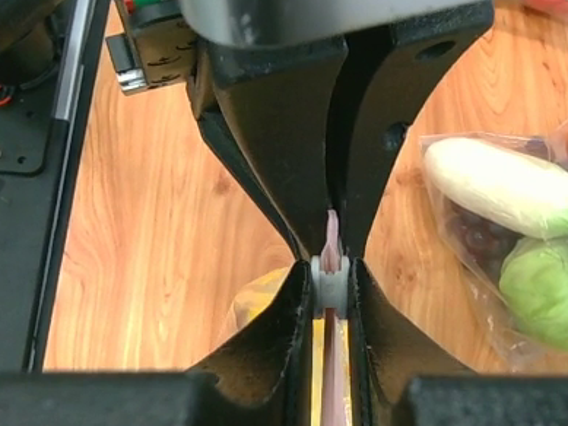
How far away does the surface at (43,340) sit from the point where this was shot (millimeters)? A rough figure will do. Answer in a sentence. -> The range from the camera to the surface at (43,340) is 432 millimetres.
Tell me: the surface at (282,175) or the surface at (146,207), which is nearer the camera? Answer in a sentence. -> When the surface at (282,175) and the surface at (146,207) are compared by distance to the camera, the closer is the surface at (282,175).
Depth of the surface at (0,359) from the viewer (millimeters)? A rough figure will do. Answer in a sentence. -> From the lens, the surface at (0,359) is about 418 millimetres away.
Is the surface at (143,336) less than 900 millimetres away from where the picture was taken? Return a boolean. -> true
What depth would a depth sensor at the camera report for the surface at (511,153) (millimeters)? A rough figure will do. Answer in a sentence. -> Relative to the camera, the surface at (511,153) sits at a depth of 407 millimetres.
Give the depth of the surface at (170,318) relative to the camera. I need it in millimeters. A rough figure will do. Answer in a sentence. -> The surface at (170,318) is at a depth of 443 millimetres.
